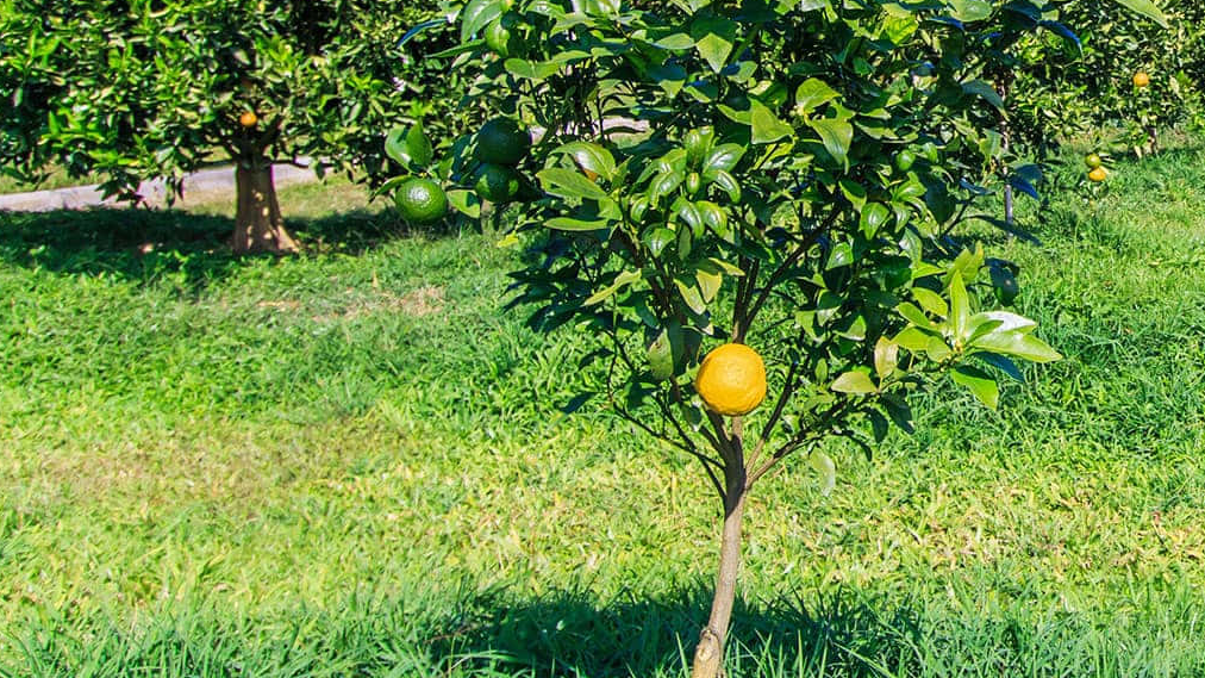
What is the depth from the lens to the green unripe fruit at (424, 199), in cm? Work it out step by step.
Edge pixels: (394, 201), (449, 201)
Physical size across the view: about 9.2 cm
Size in pixels = 449 - 394 = 55 px
Focal length: about 1290 px
Depth = focal length * physical size / size in pixels = 1290 * 9.2 / 55 = 215.8 cm
